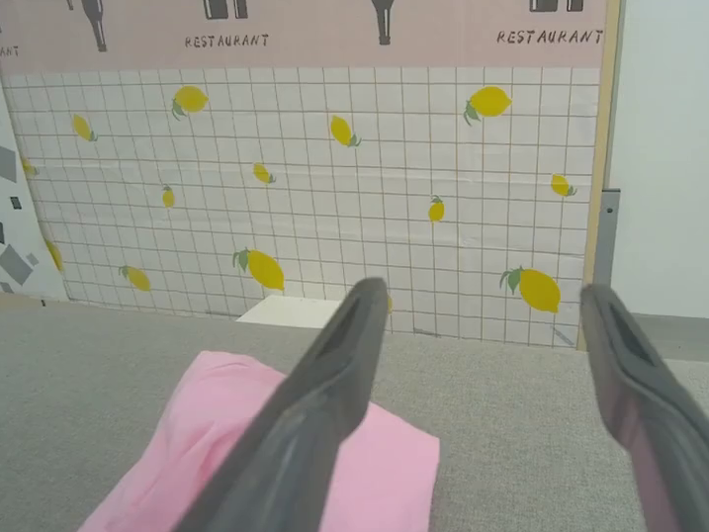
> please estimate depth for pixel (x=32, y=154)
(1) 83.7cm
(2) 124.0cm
2
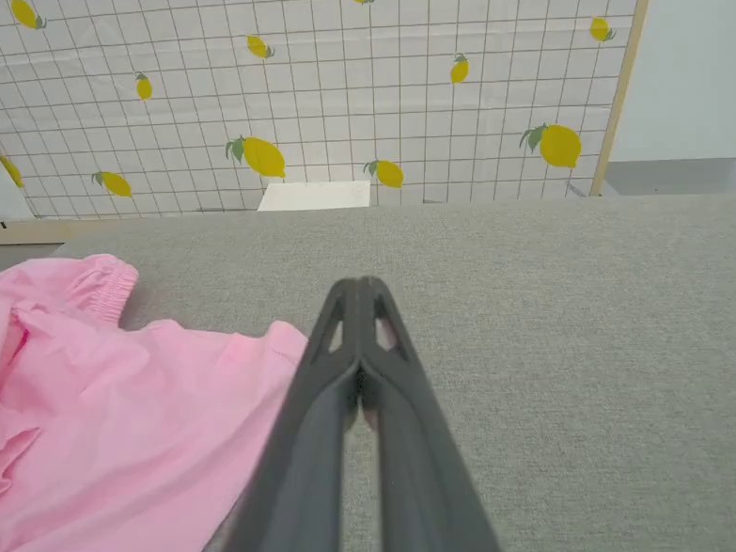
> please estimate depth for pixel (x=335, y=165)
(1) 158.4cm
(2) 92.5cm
2
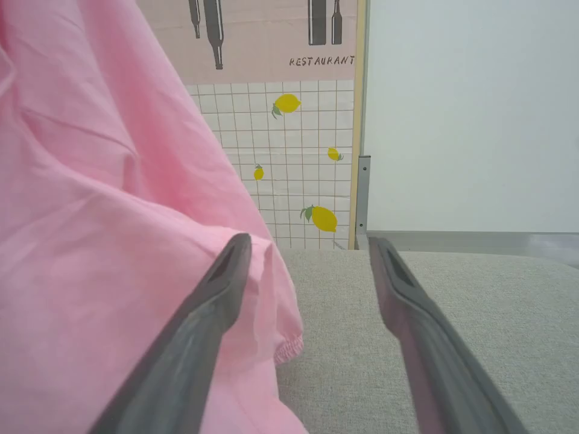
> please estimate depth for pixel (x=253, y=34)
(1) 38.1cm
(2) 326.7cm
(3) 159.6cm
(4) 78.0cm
4
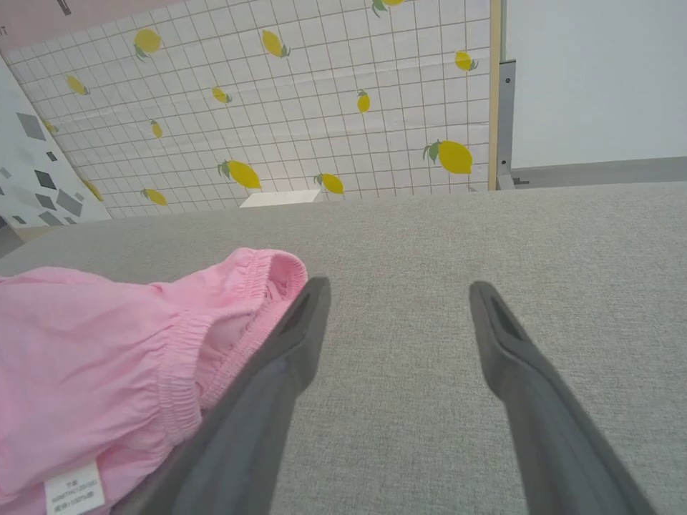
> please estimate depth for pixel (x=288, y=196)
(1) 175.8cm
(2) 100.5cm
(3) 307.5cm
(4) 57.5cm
2
